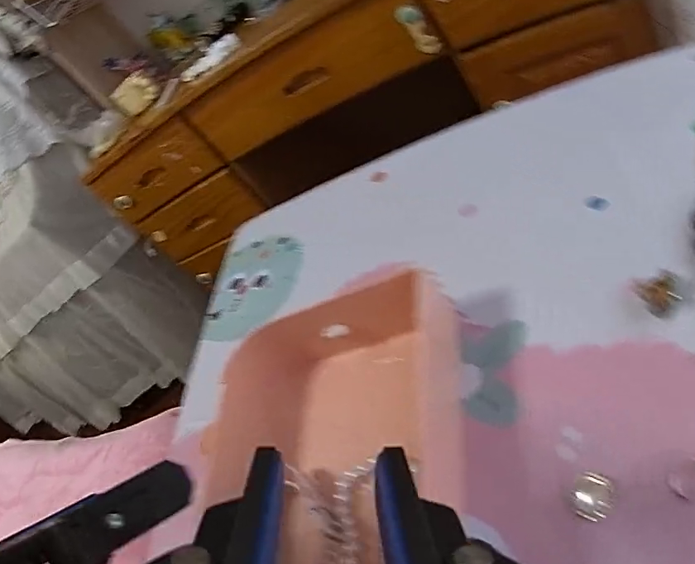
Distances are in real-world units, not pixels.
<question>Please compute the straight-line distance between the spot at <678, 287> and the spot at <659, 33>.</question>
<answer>Roughly 28.0 inches.</answer>
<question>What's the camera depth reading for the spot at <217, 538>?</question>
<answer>Close to 3.3 inches.</answer>
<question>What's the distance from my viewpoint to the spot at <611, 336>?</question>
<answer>I'd say 8.8 inches.</answer>
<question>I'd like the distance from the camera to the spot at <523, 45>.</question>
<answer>It's roughly 28.8 inches from the lens.</answer>
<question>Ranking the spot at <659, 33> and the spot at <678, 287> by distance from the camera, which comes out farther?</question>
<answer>It's the spot at <659, 33>.</answer>
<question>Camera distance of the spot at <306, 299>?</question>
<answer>I'd estimate 14.9 inches.</answer>
